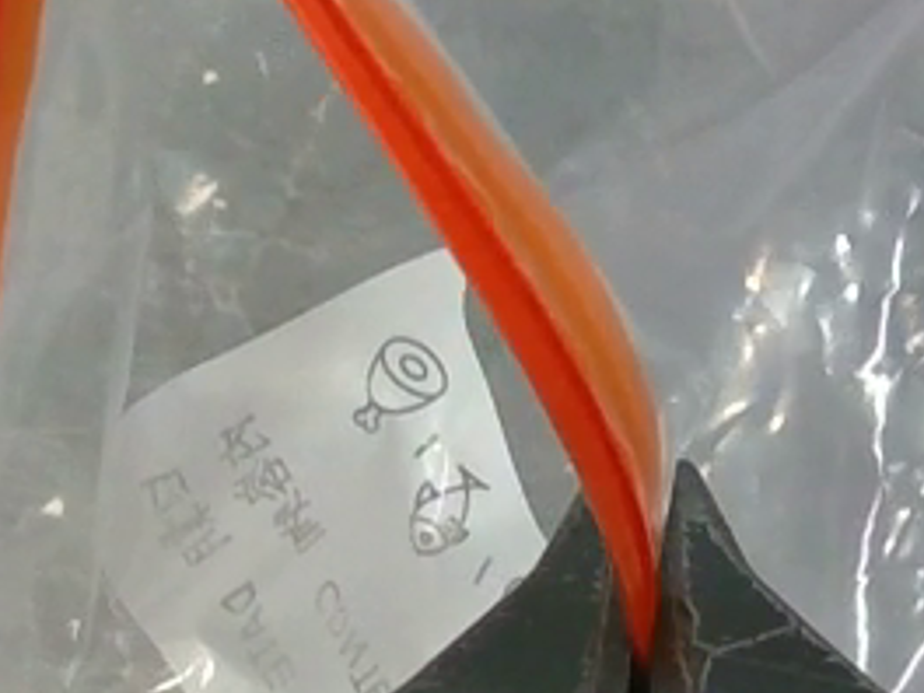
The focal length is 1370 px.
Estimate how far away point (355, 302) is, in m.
0.290
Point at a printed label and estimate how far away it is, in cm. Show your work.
Position in the image: (316, 512)
Edges: (131, 613), (501, 429)
Apparent span = √((501 - 131)² + (613 - 429)²) = 413 px
Real span ≈ 8.7 cm
Distance = focal length × real span / apparent span = 1370 × 8.7 / 413 = 28.9 cm
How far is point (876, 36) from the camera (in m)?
0.306
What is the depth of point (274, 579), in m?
0.290
